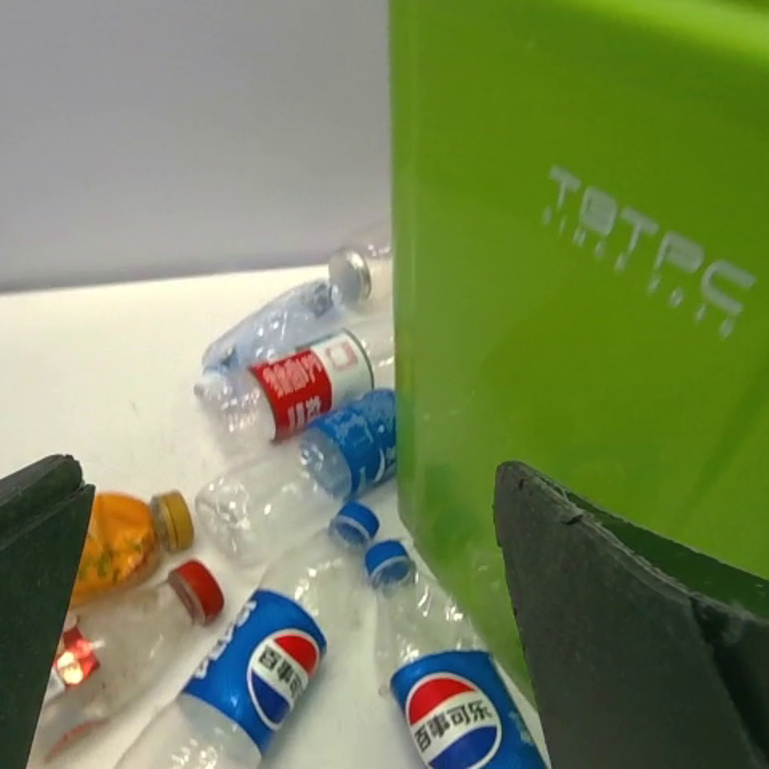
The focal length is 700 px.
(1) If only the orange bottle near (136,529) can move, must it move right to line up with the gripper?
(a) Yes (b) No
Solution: a
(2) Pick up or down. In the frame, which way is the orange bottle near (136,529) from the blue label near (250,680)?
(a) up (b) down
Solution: a
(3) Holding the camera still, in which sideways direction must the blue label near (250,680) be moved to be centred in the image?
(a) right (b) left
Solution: a
